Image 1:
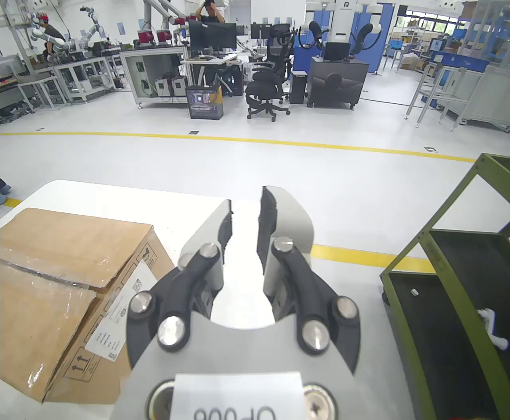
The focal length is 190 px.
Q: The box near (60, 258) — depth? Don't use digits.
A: twenty-eight centimetres
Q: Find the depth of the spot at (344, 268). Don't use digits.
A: one hundred eight centimetres
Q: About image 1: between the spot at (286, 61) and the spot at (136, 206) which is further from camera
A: the spot at (286, 61)
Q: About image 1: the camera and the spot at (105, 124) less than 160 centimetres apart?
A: nope
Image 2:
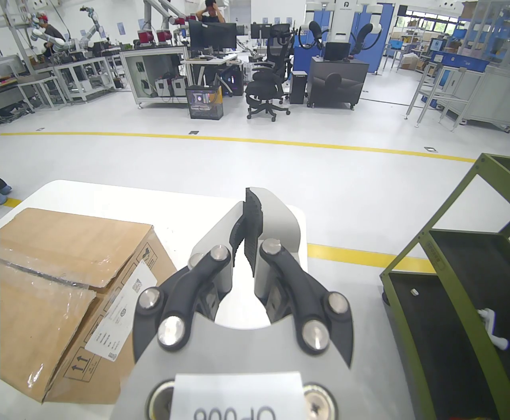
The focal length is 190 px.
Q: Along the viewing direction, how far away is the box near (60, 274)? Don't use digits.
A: twenty-six centimetres
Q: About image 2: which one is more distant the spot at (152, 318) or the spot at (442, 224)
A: the spot at (442, 224)
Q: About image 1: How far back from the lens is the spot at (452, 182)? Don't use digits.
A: one hundred sixty-four centimetres
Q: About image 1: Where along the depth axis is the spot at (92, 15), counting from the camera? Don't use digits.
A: three hundred fifty-one centimetres
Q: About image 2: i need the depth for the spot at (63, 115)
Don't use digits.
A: three hundred thirty-two centimetres
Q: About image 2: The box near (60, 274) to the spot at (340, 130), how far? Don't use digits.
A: two hundred eighty-four centimetres
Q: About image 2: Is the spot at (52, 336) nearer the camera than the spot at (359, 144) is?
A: yep
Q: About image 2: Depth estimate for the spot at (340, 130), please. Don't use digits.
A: two hundred forty-five centimetres
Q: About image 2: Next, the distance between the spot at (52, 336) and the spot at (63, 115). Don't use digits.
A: four hundred eighty centimetres
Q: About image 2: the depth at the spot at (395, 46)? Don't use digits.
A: four hundred seventy-six centimetres
